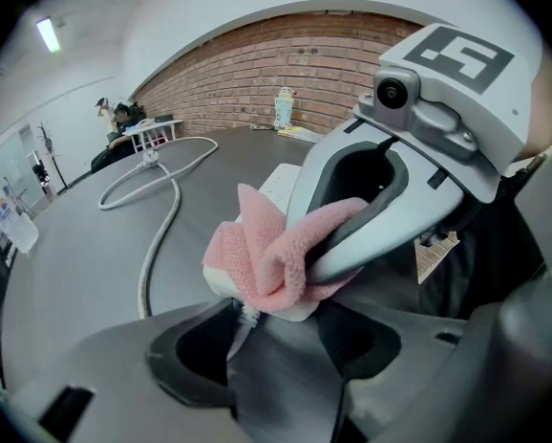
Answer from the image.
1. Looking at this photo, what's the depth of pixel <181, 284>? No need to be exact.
4 inches
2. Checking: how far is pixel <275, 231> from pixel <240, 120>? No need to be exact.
46 inches
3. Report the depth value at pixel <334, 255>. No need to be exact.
3 inches
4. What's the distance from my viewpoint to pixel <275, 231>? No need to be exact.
4 inches
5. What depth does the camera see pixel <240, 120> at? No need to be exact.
37 inches
